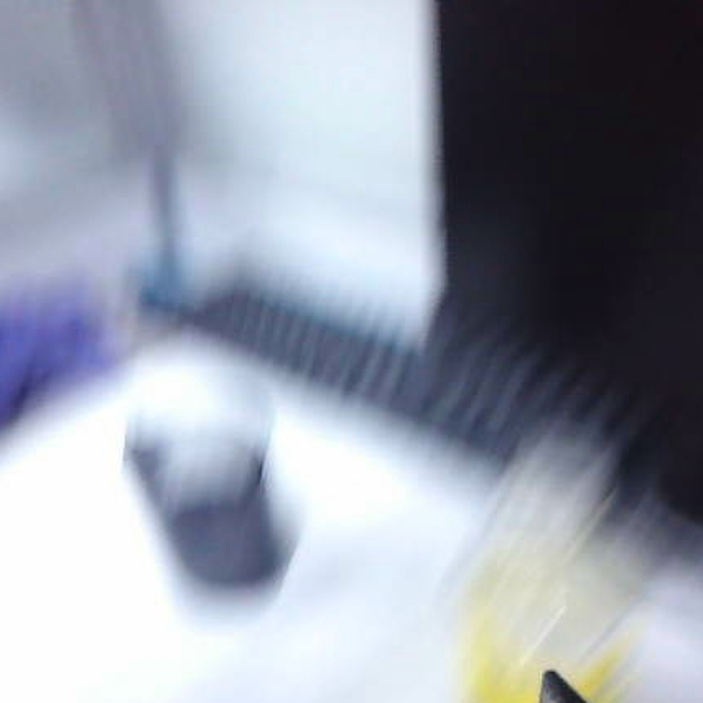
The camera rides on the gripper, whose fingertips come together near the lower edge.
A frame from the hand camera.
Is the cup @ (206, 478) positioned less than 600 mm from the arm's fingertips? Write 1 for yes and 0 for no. 1
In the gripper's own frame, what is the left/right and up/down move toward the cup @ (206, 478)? left 56 mm, then down 157 mm
